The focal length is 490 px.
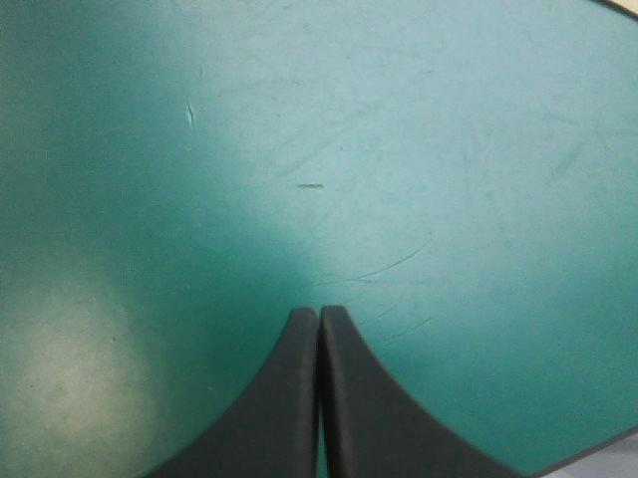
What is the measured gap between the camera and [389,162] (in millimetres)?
184

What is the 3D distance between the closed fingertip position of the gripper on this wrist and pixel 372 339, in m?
0.063

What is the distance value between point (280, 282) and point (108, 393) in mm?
70

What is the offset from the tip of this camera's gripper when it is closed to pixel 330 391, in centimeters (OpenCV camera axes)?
(0.1, 0.0, -3.2)

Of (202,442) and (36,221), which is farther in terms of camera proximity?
(36,221)

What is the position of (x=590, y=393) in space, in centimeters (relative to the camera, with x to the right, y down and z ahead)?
(10.1, 6.6, 18.3)

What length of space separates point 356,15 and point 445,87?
43 mm

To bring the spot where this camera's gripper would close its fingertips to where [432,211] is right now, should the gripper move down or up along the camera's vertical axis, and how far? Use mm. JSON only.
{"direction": "up", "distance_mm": 33}

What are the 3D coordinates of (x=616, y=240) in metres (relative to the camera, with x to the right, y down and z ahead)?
(0.114, 0.010, 0.188)

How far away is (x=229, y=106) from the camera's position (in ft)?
0.596

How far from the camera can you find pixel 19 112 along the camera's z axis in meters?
0.176

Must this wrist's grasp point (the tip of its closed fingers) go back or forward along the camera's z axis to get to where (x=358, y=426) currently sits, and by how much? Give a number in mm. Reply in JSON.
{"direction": "back", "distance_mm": 50}

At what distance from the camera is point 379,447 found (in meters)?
0.064

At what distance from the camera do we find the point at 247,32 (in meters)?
0.184

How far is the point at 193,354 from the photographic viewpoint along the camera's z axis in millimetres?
174

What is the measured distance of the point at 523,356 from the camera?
0.597 ft

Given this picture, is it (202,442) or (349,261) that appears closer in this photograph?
(202,442)

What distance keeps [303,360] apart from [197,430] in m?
0.102

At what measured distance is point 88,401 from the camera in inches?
6.69

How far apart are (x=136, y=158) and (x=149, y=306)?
0.053m

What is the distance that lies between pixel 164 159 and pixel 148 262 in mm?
37

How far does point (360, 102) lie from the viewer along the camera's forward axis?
185mm

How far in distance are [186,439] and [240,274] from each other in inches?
2.33

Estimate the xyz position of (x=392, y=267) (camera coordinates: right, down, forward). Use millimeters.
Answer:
(28, 19, 181)

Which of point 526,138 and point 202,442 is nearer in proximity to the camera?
point 202,442
